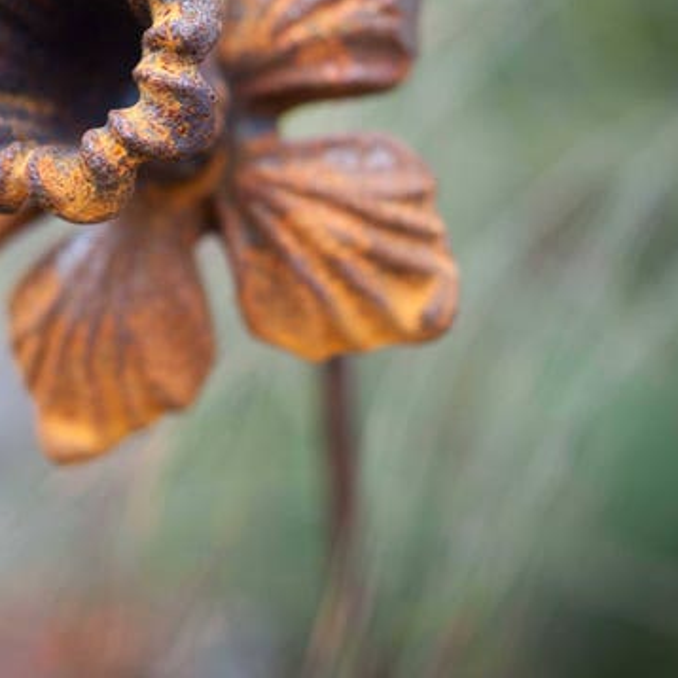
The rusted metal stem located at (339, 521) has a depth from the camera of 0.34 m.
